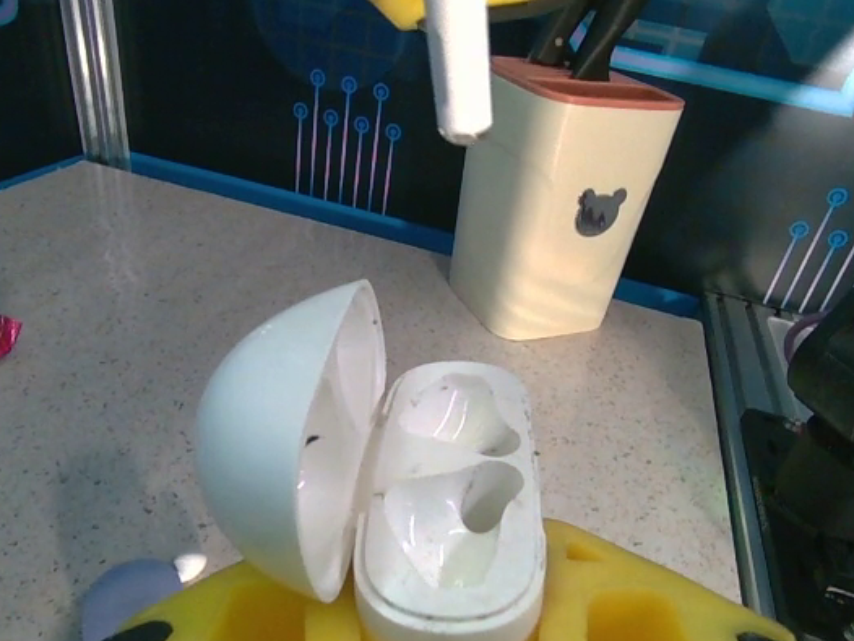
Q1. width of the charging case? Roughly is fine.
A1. 4 cm

